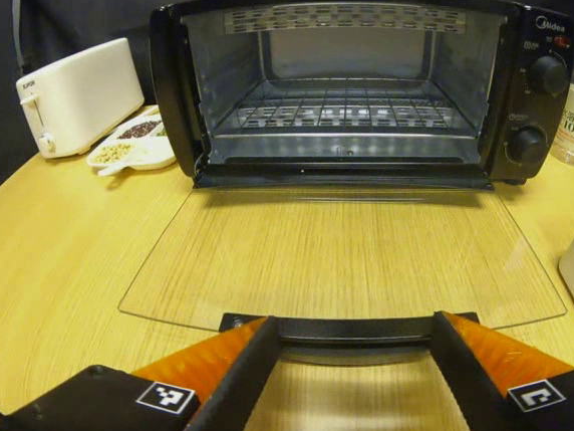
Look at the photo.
Is it the spot at (170,163) or the spot at (445,172) that's farther from the camera?
The spot at (170,163).
Is the gap between the camera and the spot at (123,344) smaller than 13 centimeters?
No.
What's the distance from my viewpoint to the oven door seen at (341,255)? Answer in cm.
Approx. 22 centimeters.
Compare the spot at (182,361) with the spot at (426,156): which one is closer to the camera?
The spot at (182,361).
Does the spot at (225,134) or the spot at (154,48) sit farther from the camera?
The spot at (225,134).
